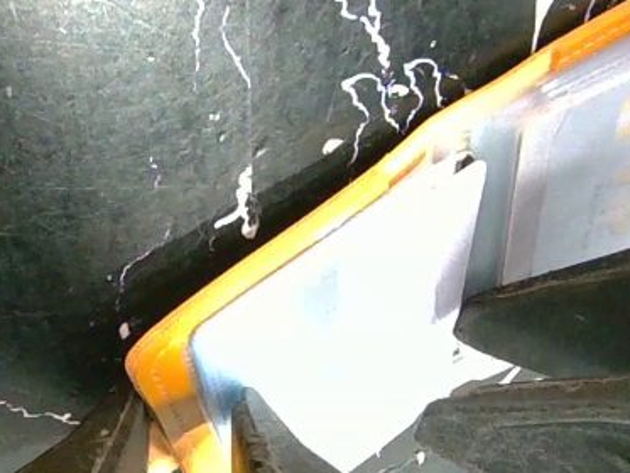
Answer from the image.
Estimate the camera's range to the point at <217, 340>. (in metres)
0.137 metres, roughly.
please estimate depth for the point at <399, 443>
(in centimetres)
The camera is 23.4 centimetres from the point at <399, 443>.
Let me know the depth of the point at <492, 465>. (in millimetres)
Close to 153 millimetres.
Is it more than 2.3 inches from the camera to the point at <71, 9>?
Yes.
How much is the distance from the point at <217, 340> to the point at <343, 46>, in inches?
Straight line: 2.2 inches.
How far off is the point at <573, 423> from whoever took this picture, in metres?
Somewhere near 0.137 metres.
